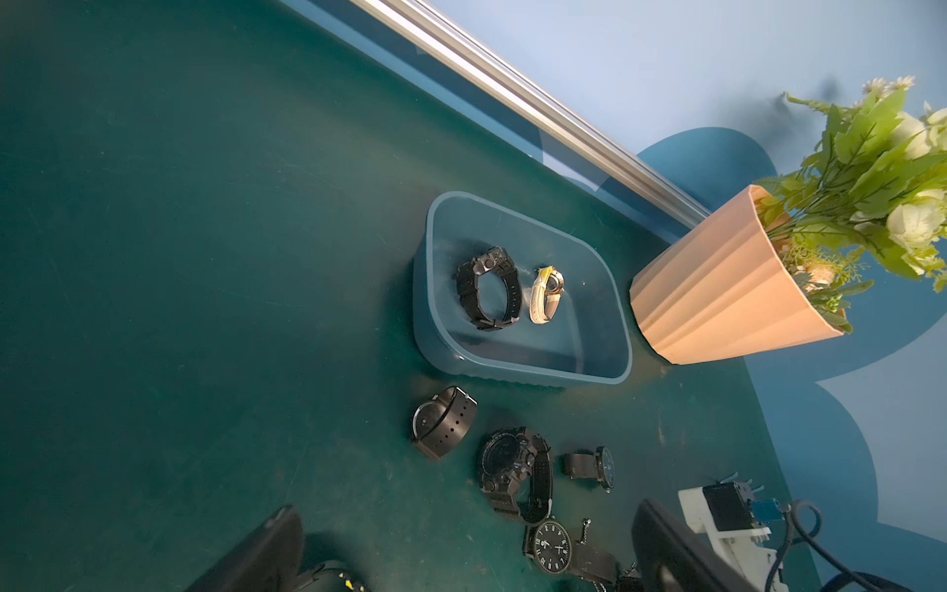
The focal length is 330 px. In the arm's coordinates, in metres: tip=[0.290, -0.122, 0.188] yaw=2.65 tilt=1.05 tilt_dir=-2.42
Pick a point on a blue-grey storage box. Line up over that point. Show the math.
Blue-grey storage box: pixel (577, 350)
Spot straight below the gripper: (338, 494)
Offset right in the image ≈ 0.246 m
Offset up in the image ≈ 0.142 m
Image right, in the arm's axes = (cos(yaw), sin(yaw)) = (cos(2.65), sin(2.65)) = (-0.882, 0.472)
Image up, in the arm's axes = (-sin(yaw), cos(yaw)) = (-0.472, -0.882)
Move = offset right * image right + offset up * image up = 0.246 * (-0.882, 0.472) + 0.142 * (-0.472, -0.882) = (-0.284, -0.009) m
New position = tip + move = (0.290, -0.122) + (-0.284, -0.009) = (0.006, -0.131) m
Distance to move = sqrt((-0.284)^2 + (-0.009)^2) = 0.284 m
Already lined up (within 0.02 m)? 0.284 >= 0.02, so no
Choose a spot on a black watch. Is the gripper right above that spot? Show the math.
Black watch: pixel (442, 420)
Spot straight below the gripper: (338, 494)
Offset right in the image ≈ 0.053 m
Offset up in the image ≈ 0.044 m
Image right, in the arm's axes = (cos(yaw), sin(yaw)) = (cos(2.65), sin(2.65)) = (-0.882, 0.472)
Image up, in the arm's axes = (-sin(yaw), cos(yaw)) = (-0.472, -0.882)
Move = offset right * image right + offset up * image up = 0.053 * (-0.882, 0.472) + 0.044 * (-0.472, -0.882) = (-0.068, -0.014) m
New position = tip + move = (0.290, -0.122) + (-0.068, -0.014) = (0.222, -0.136) m
Distance to move = sqrt((-0.068)^2 + (-0.014)^2) = 0.069 m
Lined up (within 0.02 m)? 0.069 >= 0.02, so no
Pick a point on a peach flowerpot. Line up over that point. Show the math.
Peach flowerpot: pixel (718, 301)
Spot straight below the gripper: (338, 494)
Offset right in the image ≈ 0.383 m
Offset up in the image ≈ 0.193 m
Image right, in the arm's axes = (cos(yaw), sin(yaw)) = (cos(2.65), sin(2.65)) = (-0.882, 0.472)
Image up, in the arm's axes = (-sin(yaw), cos(yaw)) = (-0.472, -0.882)
Move = offset right * image right + offset up * image up = 0.383 * (-0.882, 0.472) + 0.193 * (-0.472, -0.882) = (-0.429, 0.011) m
New position = tip + move = (0.290, -0.122) + (-0.429, 0.011) = (-0.139, -0.111) m
Distance to move = sqrt((-0.429)^2 + 0.011^2) = 0.429 m
Already lined up (within 0.02 m)? 0.429 >= 0.02, so no
